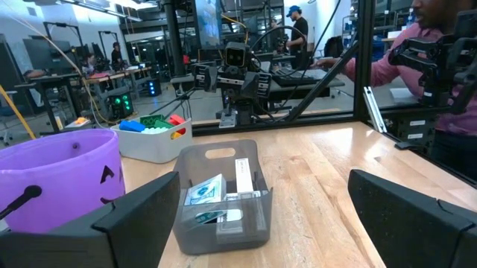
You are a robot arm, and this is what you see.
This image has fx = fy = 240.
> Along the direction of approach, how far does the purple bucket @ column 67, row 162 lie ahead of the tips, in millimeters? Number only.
170
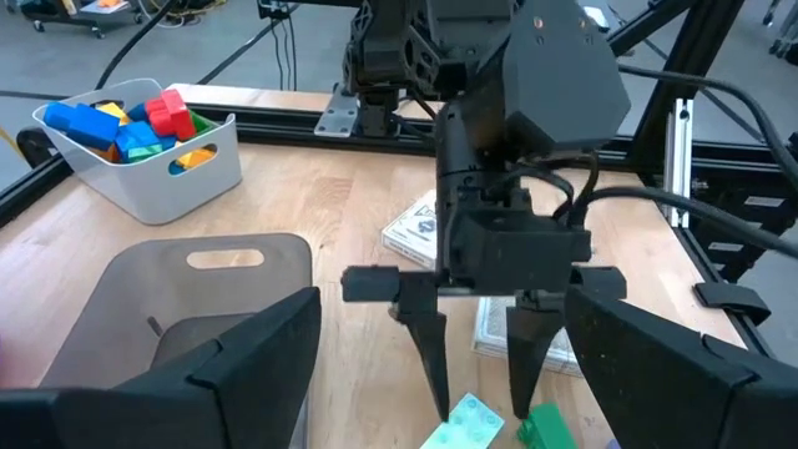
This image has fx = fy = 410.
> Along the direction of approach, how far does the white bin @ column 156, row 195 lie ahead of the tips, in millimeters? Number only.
294
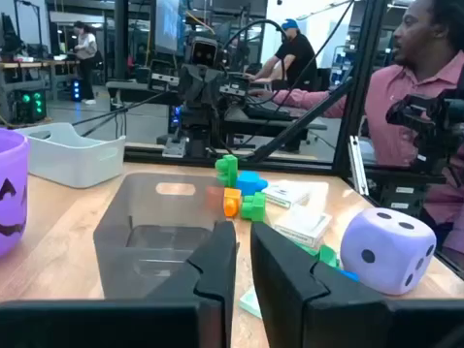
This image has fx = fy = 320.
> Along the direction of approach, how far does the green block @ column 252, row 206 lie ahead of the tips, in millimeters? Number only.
361
